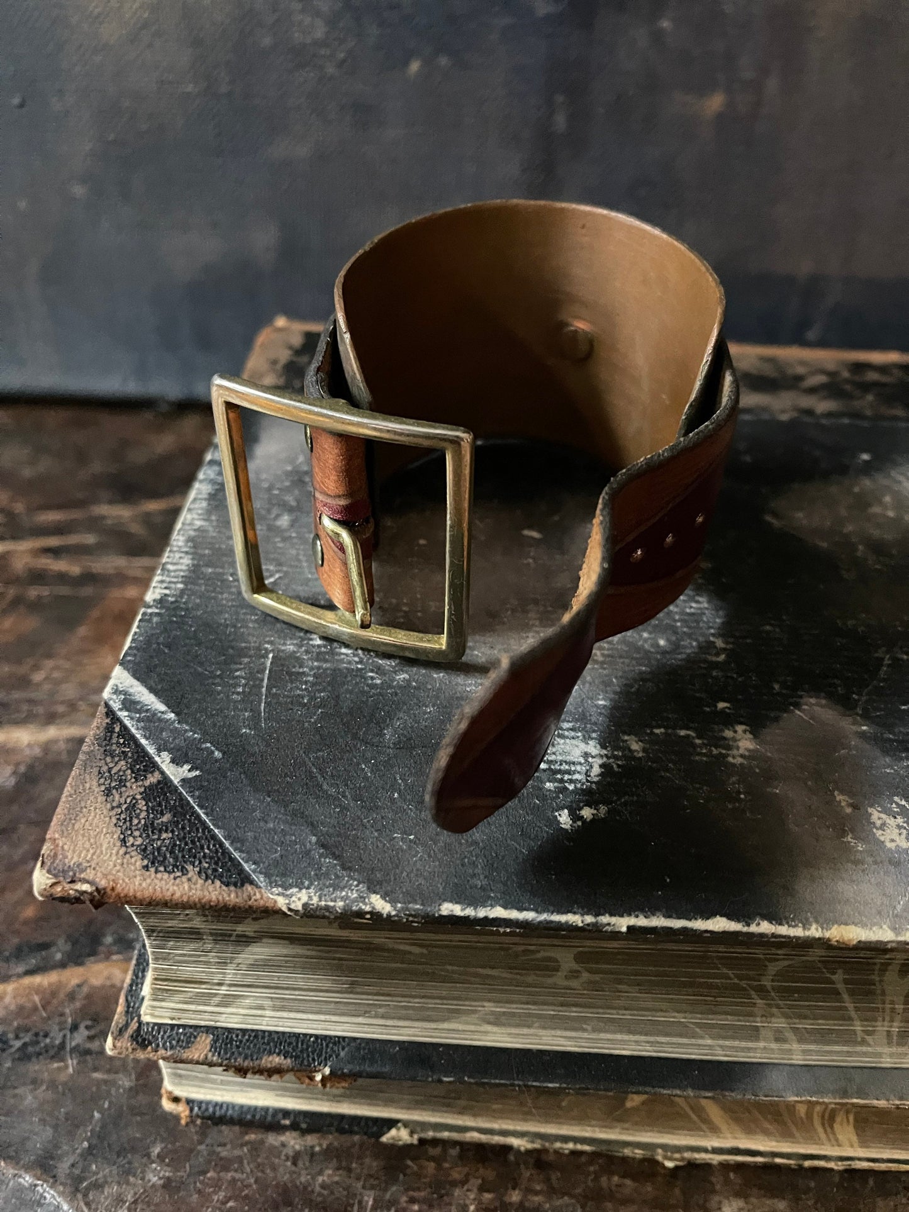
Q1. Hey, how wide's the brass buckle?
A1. 4.1 cm

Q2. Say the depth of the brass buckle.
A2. 19.1 cm

